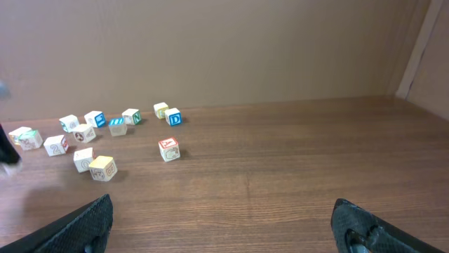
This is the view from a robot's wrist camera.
**Question:** From the camera's view, is my hand to the left of the red-lettered cube at 169,148?
**Answer:** No.

**Question:** which direction should the gripper slide sideways so it gets farther from the yellow-topped cube at 102,167?
**Answer:** Right.

